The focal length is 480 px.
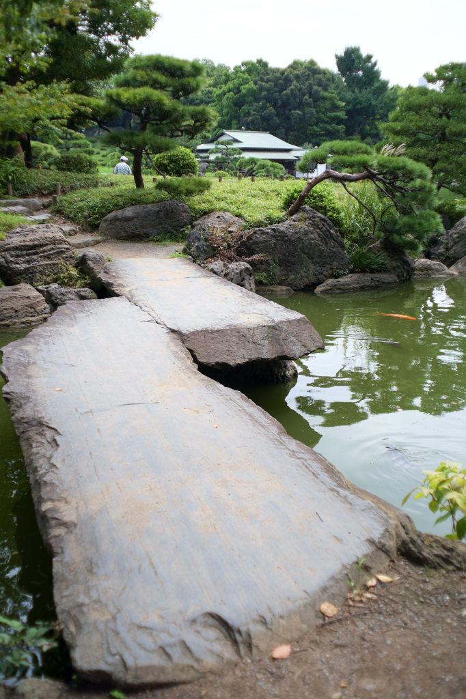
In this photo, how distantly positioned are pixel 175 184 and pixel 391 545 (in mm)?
9428

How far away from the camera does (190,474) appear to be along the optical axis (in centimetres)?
193

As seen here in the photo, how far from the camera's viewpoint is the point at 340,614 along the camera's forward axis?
1.43 metres

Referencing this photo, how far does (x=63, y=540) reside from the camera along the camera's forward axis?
161 centimetres

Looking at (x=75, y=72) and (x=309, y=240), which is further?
(x=75, y=72)

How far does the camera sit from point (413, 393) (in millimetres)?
3664

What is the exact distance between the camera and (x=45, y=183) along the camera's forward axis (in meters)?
11.6

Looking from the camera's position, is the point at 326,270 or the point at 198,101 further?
the point at 198,101

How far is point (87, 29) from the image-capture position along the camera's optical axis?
493 inches

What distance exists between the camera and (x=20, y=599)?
1.71 m

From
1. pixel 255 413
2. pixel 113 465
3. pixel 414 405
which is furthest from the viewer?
pixel 414 405

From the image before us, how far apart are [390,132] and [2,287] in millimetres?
10624

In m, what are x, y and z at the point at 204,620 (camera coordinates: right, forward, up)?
(-0.08, 1.34, -0.76)

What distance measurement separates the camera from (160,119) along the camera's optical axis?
923 cm

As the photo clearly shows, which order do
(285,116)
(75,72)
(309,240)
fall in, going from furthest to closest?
(285,116)
(75,72)
(309,240)

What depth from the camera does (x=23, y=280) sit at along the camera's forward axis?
604 cm

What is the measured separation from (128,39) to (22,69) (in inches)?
228

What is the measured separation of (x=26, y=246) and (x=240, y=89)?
35.8 m

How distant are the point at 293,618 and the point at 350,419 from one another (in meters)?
1.99

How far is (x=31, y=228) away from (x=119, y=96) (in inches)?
143

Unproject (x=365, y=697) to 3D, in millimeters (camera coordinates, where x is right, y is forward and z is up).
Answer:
(327, 1175, -858)

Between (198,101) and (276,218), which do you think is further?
(198,101)

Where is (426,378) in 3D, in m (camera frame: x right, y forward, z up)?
(1.60, 3.96, -0.24)
